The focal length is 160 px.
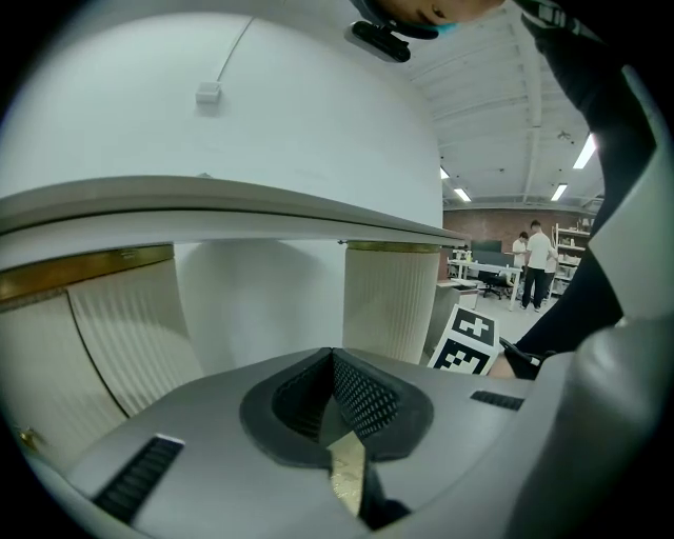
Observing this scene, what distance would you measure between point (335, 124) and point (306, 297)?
862 millimetres

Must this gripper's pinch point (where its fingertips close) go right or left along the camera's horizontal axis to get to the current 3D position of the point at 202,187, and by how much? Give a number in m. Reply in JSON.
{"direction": "left", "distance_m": 0.065}

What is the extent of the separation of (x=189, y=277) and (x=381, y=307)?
0.609 m

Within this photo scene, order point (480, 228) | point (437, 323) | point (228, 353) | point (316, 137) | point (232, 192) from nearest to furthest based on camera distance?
point (232, 192), point (228, 353), point (316, 137), point (437, 323), point (480, 228)

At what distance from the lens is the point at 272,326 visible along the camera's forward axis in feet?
2.029

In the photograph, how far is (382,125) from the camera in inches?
31.82

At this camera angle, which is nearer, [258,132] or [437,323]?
[258,132]

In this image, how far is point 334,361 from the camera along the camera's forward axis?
97 mm

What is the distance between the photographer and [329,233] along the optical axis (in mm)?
129

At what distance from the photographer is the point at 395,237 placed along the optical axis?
19.2 centimetres

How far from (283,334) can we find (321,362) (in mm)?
643

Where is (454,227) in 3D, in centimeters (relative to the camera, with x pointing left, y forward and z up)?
(-424.3, 478.1, 149.2)

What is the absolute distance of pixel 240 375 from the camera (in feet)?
0.218

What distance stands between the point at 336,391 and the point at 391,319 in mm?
315

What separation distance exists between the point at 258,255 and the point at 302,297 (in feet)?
0.852

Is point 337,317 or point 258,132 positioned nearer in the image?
point 258,132

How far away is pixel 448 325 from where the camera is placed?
15.1 cm

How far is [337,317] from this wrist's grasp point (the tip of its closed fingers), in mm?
730

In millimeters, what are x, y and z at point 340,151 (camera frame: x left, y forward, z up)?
(-28, 674, 585)

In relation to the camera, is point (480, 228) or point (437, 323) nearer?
point (437, 323)

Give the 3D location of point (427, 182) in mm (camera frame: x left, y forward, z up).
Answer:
(-808, 1180, 767)

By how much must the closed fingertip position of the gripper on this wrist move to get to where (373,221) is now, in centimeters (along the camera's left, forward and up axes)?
(-3.0, 4.2, 10.1)

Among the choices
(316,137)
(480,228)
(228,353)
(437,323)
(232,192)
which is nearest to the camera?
(232,192)

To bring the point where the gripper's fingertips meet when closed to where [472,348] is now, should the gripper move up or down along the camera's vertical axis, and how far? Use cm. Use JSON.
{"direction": "down", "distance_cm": 2.9}

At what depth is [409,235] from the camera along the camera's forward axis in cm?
20.6

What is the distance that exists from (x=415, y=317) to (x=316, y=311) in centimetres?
47.0

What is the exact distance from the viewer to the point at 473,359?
123mm
